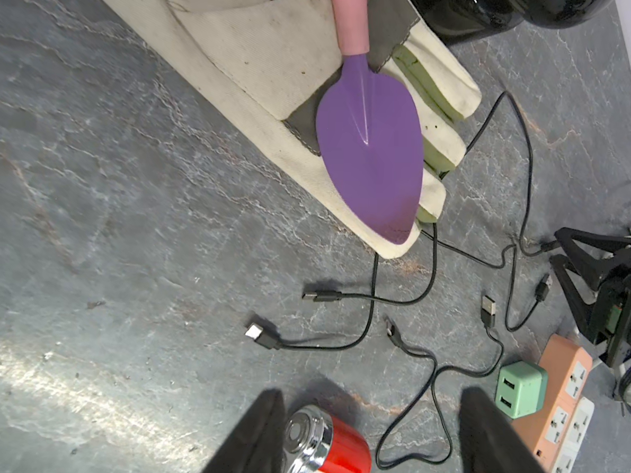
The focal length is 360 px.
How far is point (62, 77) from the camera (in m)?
0.154
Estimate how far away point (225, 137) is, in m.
0.193
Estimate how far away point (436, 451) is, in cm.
32.5
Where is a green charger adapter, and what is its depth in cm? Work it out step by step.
Pixel: (521, 390)
Edges: (497, 386), (545, 394)
Span in the image = sqrt((545 - 497)^2 + (394 - 386)^2) = 49 px
Physical span ≈ 4.8 cm
Distance = focal length * physical span / span in the image = 360 * 4.8 / 49 = 35.3 cm
